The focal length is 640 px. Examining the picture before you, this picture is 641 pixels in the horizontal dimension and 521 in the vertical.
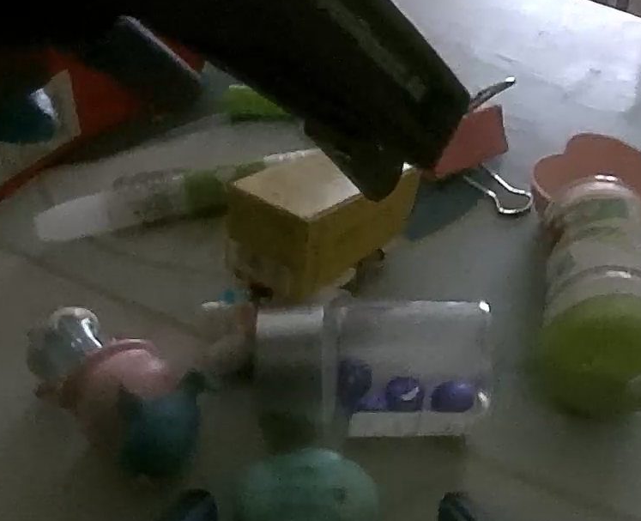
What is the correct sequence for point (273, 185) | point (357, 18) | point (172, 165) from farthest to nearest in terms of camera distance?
point (172, 165) → point (273, 185) → point (357, 18)

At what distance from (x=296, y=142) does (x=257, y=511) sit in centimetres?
21.1

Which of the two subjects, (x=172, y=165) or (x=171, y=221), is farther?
(x=172, y=165)

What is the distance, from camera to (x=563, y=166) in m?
0.29

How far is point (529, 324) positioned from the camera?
24.2cm

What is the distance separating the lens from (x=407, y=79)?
0.13m

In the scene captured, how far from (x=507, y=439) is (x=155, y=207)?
0.17 metres

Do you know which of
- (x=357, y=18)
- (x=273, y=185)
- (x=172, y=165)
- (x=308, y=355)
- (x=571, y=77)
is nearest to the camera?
(x=357, y=18)

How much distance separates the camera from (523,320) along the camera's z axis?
0.797 ft

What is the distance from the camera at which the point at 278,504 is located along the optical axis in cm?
16.6

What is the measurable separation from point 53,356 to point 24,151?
145 millimetres

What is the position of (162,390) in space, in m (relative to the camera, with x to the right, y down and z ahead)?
(-0.047, 0.037, 0.182)

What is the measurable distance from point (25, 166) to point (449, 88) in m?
0.24

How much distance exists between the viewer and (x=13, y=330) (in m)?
0.24

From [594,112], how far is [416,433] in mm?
267

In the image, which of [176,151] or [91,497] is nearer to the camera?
[91,497]

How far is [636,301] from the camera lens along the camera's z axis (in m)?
0.19

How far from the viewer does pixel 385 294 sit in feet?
0.83

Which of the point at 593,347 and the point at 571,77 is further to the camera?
the point at 571,77

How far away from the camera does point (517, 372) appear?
0.738 ft

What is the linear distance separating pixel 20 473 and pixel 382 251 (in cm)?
16.6

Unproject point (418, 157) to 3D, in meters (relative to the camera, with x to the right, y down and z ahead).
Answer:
(0.023, -0.024, 0.147)

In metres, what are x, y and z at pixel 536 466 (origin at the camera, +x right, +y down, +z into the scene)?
(0.072, 0.067, 0.196)
